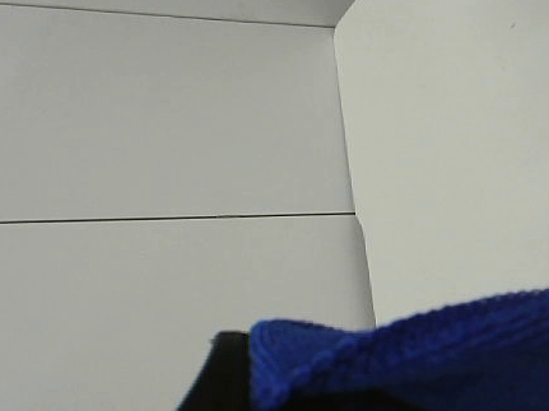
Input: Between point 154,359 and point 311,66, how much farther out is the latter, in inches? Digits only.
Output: 7.9
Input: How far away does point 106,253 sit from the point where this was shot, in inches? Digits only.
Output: 41.3
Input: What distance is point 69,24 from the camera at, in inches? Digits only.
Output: 44.3
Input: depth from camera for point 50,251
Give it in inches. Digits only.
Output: 40.4
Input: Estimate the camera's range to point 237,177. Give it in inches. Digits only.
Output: 45.0
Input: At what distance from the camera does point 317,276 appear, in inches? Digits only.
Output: 45.0
